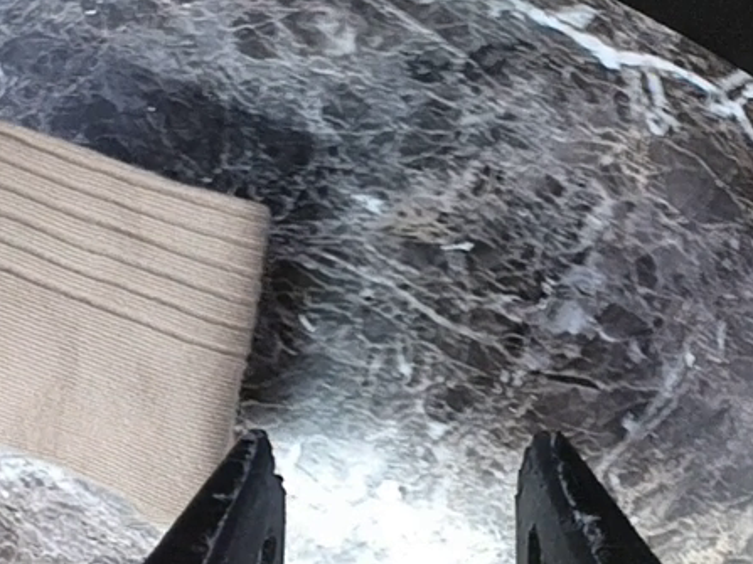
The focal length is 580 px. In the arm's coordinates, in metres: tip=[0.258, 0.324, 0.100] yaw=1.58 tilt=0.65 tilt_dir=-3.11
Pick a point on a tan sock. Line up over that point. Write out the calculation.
Tan sock: at (66, 293)
Spot straight below the gripper: (409, 378)
Offset right in the picture: about -0.079 m
Offset up in the picture: about 0.024 m
Picture right, in the arm's axes = (cos(yaw), sin(yaw)) = (cos(1.58), sin(1.58)) = (-0.009, 1.000)
Picture up, in the arm's axes = (-sin(yaw), cos(yaw)) = (-1.000, -0.009)
Move = offset right * picture right + offset up * picture up = -0.079 * (-0.009, 1.000) + 0.024 * (-1.000, -0.009) = (-0.023, -0.079) m
Target = tip + move = (0.258, 0.324) + (-0.023, -0.079) = (0.235, 0.245) m
Distance to move = sqrt((-0.023)^2 + (-0.079)^2) = 0.082 m
Lined up before the move (within 0.02 m)? 0.082 >= 0.02, so no
